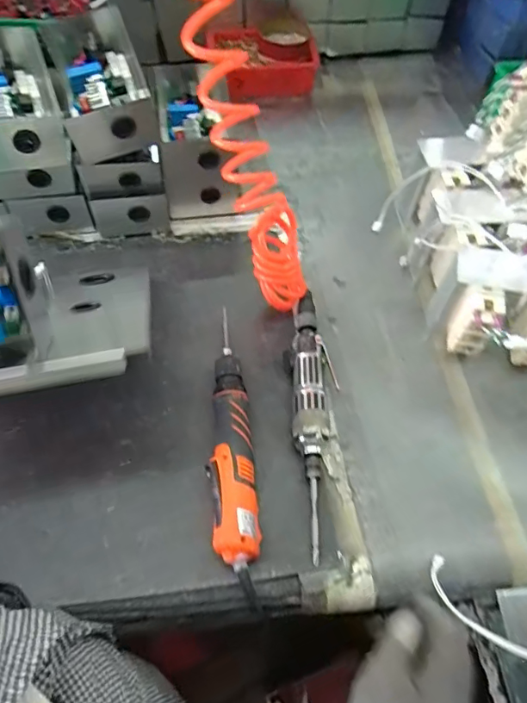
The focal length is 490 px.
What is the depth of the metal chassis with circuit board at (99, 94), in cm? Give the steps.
Opposite edges: (81, 14), (122, 156)
Physical span across the line of sight: about 19.1 cm
Span in the image = sqrt((122 - 81)^2 + (156 - 14)^2) = 148 px
Depth = focal length * physical span / span in the image = 490 * 19.1 / 148 = 63.2 cm
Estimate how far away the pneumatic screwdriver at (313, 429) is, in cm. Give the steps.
Opposite edges: (296, 303), (319, 560)
Physical span across the line of sight: about 29.6 cm
Span in the image = sqrt((319 - 296)^2 + (560 - 303)^2) = 258 px
Depth = focal length * physical span / span in the image = 490 * 29.6 / 258 = 56.2 cm
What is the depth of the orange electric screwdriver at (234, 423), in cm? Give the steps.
Opposite edges: (223, 309), (244, 567)
Physical span across the line of sight: about 29.0 cm
Span in the image = sqrt((244 - 223)^2 + (567 - 309)^2) = 259 px
Depth = focal length * physical span / span in the image = 490 * 29.0 / 259 = 54.9 cm
